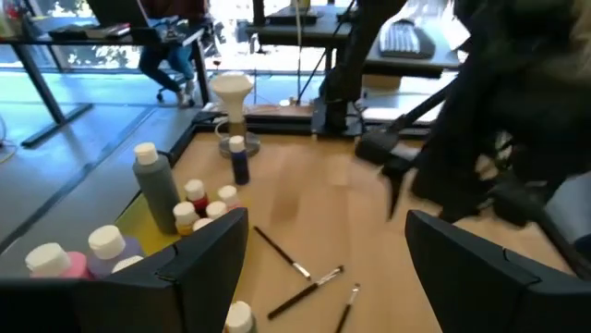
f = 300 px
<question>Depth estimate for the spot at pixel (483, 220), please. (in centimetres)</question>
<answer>52.7 centimetres</answer>
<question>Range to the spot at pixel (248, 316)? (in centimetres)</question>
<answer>29.7 centimetres</answer>
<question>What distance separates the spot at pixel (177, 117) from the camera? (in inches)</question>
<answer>103.4 inches</answer>
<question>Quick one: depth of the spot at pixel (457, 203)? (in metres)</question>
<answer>0.263 metres</answer>
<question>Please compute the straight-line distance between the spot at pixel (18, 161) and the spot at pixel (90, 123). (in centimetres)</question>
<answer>59.5 centimetres</answer>
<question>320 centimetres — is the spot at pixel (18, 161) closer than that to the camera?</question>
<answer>yes</answer>
